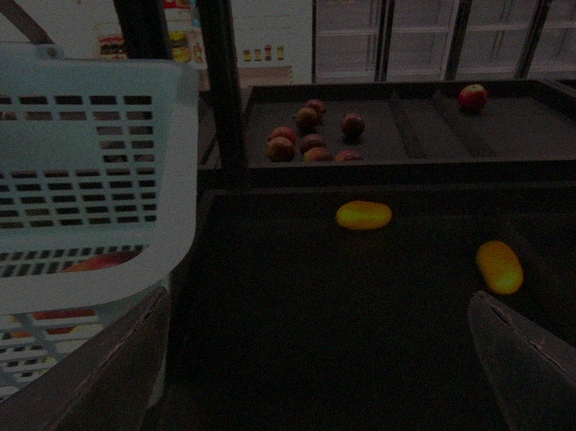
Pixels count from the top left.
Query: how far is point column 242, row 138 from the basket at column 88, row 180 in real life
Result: I get 227 millimeters.
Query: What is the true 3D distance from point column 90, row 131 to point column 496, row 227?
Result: Approximately 730 millimeters.
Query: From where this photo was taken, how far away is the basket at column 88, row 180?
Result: Maybe 392 millimeters.
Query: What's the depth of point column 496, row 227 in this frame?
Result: Maybe 732 millimeters.
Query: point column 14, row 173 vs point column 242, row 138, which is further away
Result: Point column 242, row 138 is further away.
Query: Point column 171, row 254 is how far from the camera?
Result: Around 172 millimeters.
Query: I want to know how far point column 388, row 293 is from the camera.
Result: 644 millimeters from the camera.
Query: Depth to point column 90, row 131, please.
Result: About 366 millimeters.
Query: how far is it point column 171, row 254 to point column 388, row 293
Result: 540 millimeters
